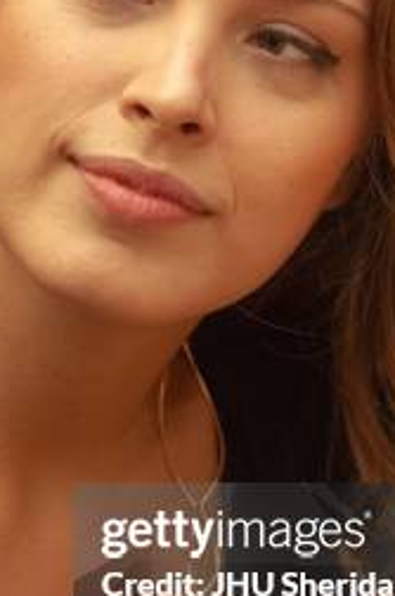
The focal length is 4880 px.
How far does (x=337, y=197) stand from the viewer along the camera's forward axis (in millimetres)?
3067

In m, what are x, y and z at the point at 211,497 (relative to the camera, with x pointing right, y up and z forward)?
(0.01, -0.13, 3.20)

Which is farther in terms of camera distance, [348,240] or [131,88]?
[348,240]

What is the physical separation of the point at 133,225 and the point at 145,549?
46 centimetres

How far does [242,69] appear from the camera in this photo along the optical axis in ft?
9.04

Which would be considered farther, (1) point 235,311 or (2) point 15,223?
(1) point 235,311

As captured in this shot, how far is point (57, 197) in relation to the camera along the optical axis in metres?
2.71

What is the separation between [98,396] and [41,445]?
5 centimetres

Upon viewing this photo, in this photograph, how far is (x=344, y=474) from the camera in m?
3.24

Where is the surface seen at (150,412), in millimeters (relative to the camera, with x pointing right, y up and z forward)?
(-31, -75, 3203)

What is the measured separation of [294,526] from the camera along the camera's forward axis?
3234 mm

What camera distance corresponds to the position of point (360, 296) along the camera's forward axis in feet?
10.3

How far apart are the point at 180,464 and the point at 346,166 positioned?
298 millimetres

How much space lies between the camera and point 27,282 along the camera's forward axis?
115 inches

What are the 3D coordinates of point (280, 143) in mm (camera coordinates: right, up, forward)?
(48, 90, 2821)

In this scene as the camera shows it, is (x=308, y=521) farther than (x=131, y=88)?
Yes

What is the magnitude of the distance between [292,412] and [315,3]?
55 centimetres

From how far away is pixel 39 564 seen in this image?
2.97 m

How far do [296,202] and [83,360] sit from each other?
0.63ft

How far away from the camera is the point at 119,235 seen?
270cm

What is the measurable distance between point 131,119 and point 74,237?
0.26 feet
